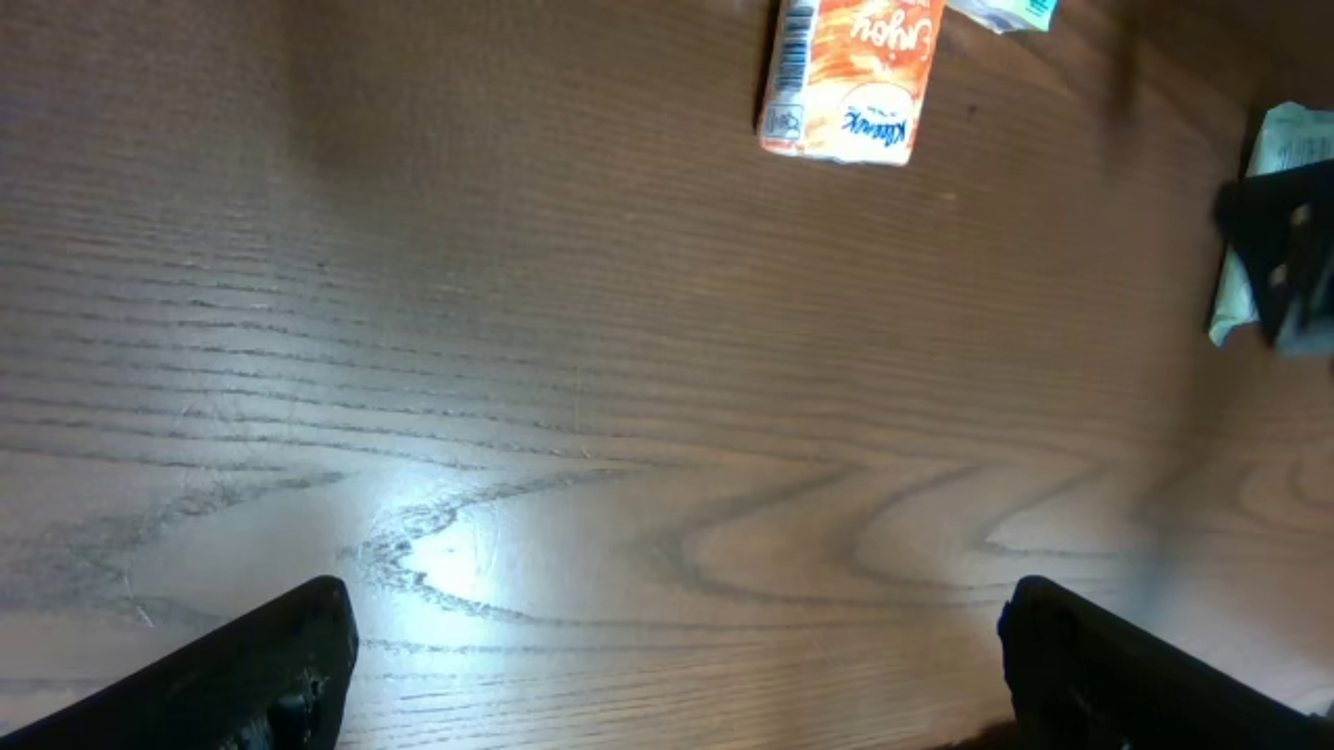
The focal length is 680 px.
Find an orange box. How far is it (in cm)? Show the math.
Position in the image: (855, 44)
Edge pixels: (771, 61), (923, 88)
Size in the image = sqrt((923 - 771)**2 + (88 - 61)**2) = 154 px
Real size ~ 5.3 cm
Depth = focal length * real size / size in the image = 680 * 5.3 / 154 = 23.4 cm
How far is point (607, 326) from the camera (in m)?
0.253
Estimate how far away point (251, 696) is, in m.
0.073
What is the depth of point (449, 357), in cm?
23.3
